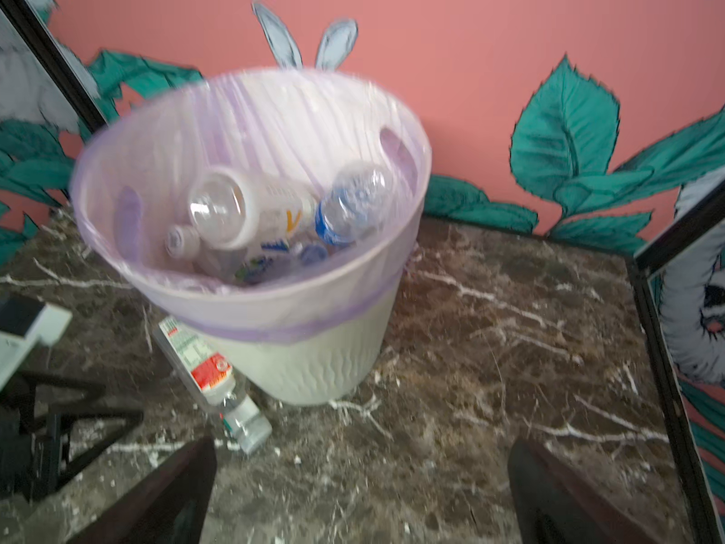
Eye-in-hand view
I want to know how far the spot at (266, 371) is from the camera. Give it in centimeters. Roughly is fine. 28 centimeters
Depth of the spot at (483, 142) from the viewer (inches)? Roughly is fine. 21 inches
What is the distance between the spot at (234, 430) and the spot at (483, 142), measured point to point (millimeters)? 557 millimeters
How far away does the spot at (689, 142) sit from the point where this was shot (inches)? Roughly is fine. 18 inches
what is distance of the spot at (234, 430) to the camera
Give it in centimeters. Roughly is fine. 37 centimeters
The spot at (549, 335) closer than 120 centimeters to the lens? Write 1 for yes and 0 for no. 1
